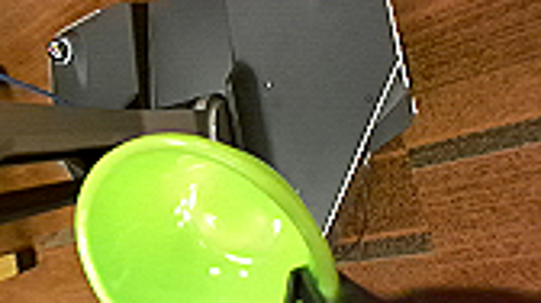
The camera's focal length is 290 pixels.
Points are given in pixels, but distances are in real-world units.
**Between the point at (394, 101) and the point at (423, 78), what's the distance? Use a full sentence.**
Measured in 3D, the distance from the point at (394, 101) to the point at (423, 78) is 33.0cm.

**Going by depth from the camera, is the point at (326, 275) the nearer one relative to the point at (516, 249)? Yes or no?**
yes

**Depth-wise, the point at (394, 101) or the point at (523, 120): which comes first? Use a full sentence.**
Out of the point at (394, 101) and the point at (523, 120), closest to the camera is the point at (394, 101).

**What's the z-distance of the point at (101, 56) from the camera? Use a full sentence.**
The z-distance from the camera to the point at (101, 56) is 56.5cm.

**Am I right that the point at (133, 49) is closer to the camera than the point at (423, 78), or not? Yes or no?**
yes

**Estimate the distance that separates the point at (523, 120) and the point at (326, 275). Use a full sentence.**
The 3D distance between the point at (523, 120) and the point at (326, 275) comes to 69.0cm.

